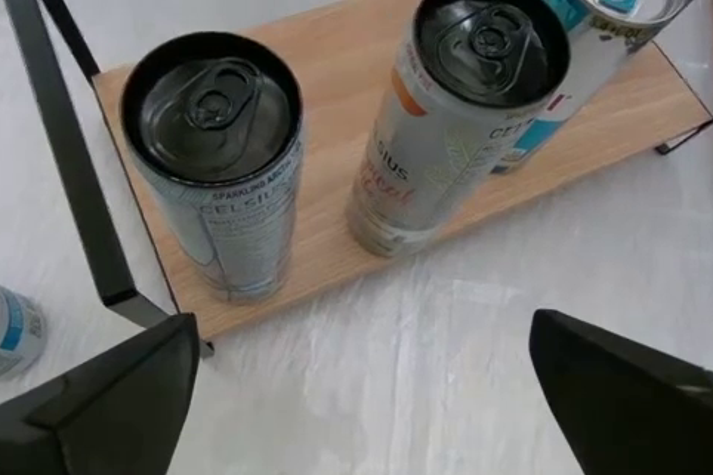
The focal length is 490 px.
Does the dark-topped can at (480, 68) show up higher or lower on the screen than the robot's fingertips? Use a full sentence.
In the shot, the dark-topped can at (480, 68) appears higher than the robot's fingertips.
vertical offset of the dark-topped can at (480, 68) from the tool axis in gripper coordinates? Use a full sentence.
For the arm to point straight at the dark-topped can at (480, 68), its up/down shift in the gripper's frame is 0.060 m up.
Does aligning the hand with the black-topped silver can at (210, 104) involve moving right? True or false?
False
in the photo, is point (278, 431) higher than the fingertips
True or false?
False.
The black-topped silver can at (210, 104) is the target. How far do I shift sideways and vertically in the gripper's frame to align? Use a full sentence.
The alignment correction needed for the black-topped silver can at (210, 104) in gripper coordinates is 0.043 m to the left and 0.049 m up.
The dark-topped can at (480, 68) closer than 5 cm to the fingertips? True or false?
False
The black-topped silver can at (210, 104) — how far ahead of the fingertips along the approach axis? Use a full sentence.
The forward offset of the black-topped silver can at (210, 104) from the gripper's fingertips along the gripper's axis is 0.058 m.
